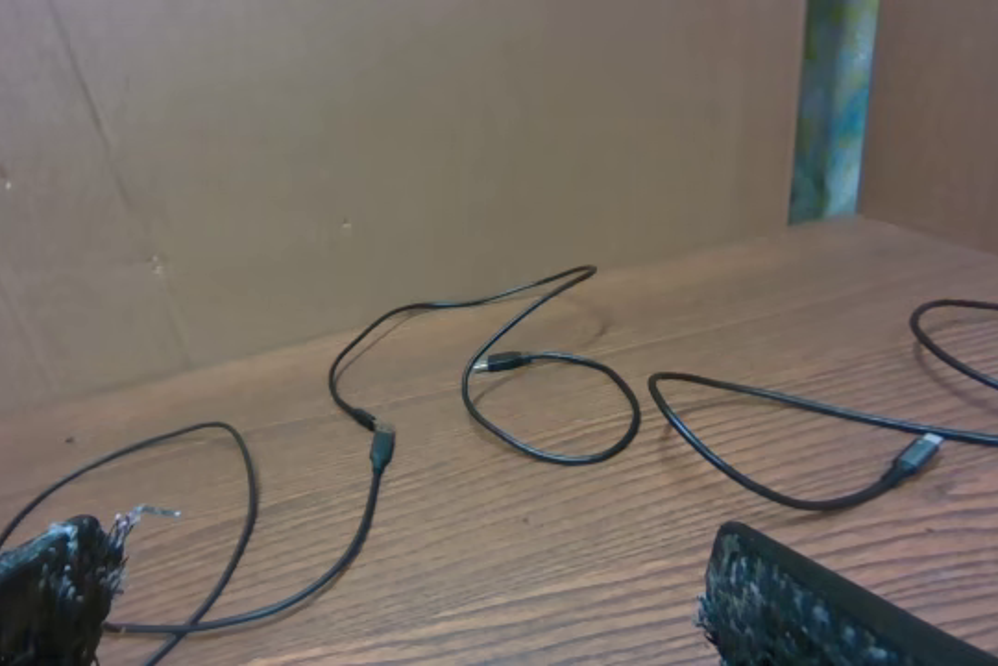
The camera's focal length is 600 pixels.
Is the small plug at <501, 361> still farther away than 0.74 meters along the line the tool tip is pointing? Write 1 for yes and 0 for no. 0
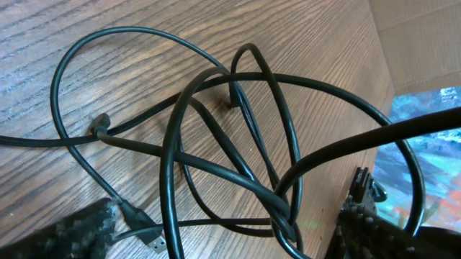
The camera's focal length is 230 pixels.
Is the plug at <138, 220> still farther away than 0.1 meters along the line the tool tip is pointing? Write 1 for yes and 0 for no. 0
